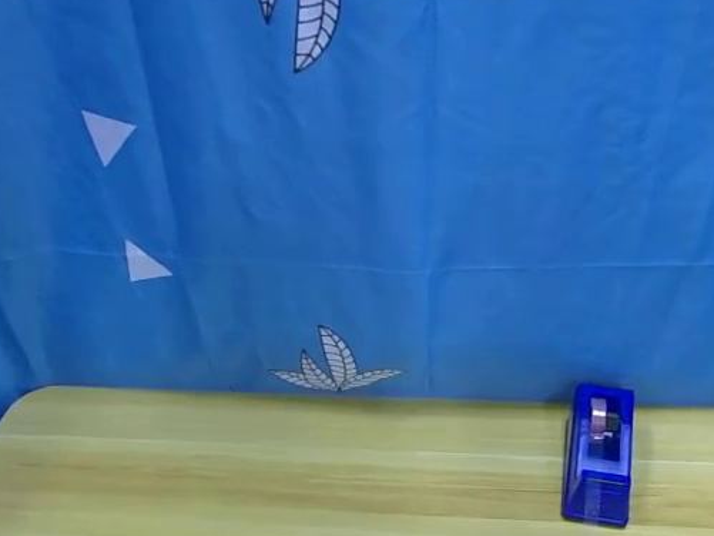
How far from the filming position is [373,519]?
0.65 m

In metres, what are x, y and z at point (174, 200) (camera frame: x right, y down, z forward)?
(-0.171, -0.068, 0.670)

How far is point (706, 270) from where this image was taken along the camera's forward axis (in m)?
0.66

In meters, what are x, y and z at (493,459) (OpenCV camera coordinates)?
(0.146, 0.226, 0.712)

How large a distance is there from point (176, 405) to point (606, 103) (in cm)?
56.9

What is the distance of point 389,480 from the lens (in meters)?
0.69

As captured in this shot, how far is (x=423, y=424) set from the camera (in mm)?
760

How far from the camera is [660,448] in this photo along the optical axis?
0.72 meters

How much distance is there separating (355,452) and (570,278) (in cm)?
29.9

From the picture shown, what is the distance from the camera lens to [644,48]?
54.7cm

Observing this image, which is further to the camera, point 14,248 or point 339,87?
point 14,248

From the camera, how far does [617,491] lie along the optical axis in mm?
606

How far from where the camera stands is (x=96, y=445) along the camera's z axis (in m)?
0.74

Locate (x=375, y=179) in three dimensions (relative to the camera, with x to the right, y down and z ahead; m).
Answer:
(0.016, -0.083, 0.613)

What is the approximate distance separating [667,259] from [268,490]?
463mm

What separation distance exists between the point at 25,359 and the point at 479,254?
550 mm

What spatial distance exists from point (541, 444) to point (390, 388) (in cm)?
18.1

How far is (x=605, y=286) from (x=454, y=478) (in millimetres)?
263

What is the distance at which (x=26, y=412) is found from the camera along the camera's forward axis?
81.0 centimetres
